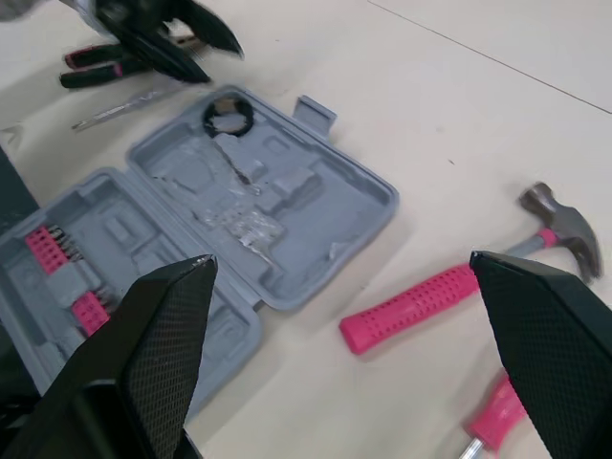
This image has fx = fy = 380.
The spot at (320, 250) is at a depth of 10 in.
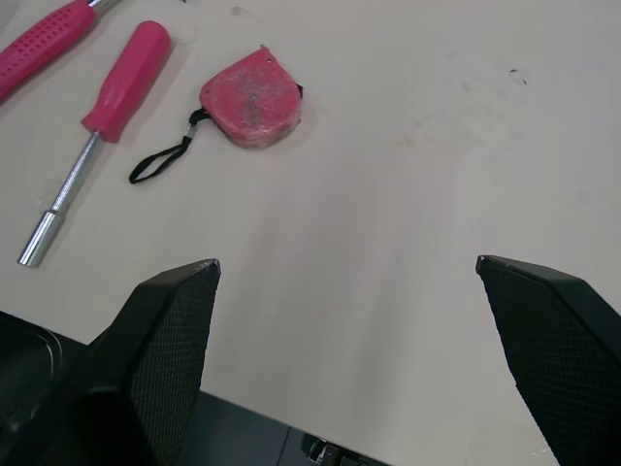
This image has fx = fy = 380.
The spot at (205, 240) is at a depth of 9 in.
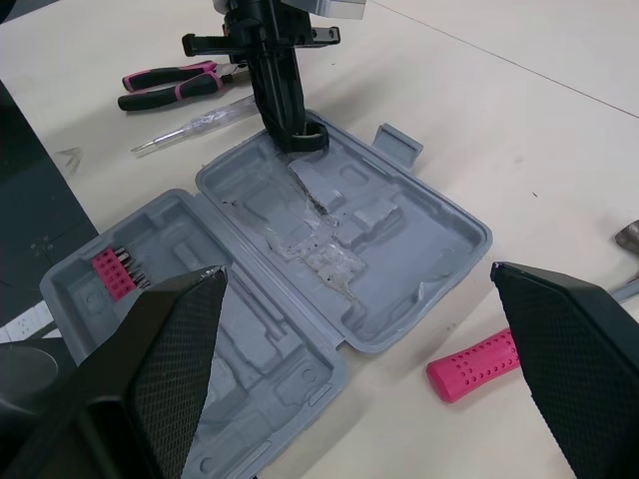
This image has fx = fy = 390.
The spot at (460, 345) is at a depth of 9 in.
